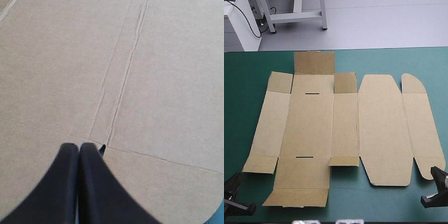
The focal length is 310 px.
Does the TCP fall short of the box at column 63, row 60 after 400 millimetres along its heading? No.
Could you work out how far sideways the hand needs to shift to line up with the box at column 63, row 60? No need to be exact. 14 millimetres to the left.
